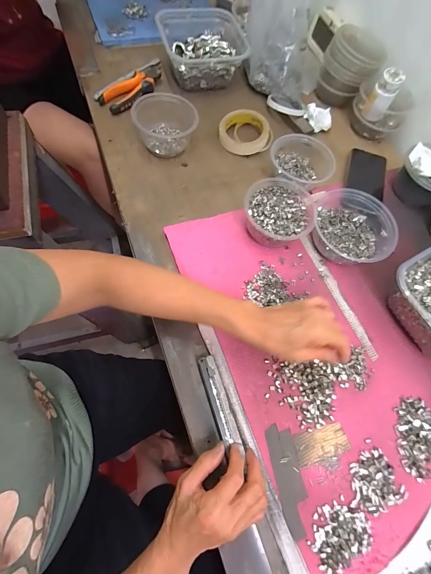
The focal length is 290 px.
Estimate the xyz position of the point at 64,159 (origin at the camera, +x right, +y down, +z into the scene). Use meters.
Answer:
(-0.392, -0.329, 0.740)

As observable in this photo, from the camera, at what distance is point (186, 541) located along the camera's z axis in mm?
301

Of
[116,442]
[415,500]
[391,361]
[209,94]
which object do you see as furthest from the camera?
[209,94]

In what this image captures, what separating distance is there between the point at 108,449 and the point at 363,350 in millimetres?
487

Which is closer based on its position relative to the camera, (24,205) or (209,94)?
(24,205)

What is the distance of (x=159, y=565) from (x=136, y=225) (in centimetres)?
44.7

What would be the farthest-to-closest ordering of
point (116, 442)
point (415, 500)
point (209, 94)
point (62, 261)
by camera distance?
point (209, 94), point (116, 442), point (415, 500), point (62, 261)

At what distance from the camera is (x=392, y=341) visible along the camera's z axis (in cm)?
44.9

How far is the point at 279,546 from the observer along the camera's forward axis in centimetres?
33.3

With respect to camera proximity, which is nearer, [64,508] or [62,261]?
[62,261]

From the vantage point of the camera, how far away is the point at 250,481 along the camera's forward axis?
31.6 cm

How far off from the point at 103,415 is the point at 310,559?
0.389m

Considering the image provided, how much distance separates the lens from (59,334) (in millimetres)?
904

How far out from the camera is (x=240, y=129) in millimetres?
597

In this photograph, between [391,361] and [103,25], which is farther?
[103,25]

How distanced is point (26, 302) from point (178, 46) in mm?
598

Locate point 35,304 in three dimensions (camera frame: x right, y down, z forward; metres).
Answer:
(-0.169, 0.016, 0.268)

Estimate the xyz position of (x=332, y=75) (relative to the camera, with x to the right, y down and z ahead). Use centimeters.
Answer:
(24.9, -45.3, 61.0)

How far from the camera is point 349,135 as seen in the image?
24.39 inches

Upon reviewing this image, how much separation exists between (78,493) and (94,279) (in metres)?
0.322

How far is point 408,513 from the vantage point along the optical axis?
0.359 m

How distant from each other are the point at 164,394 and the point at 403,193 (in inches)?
24.53

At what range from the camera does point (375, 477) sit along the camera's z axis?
14.32 inches
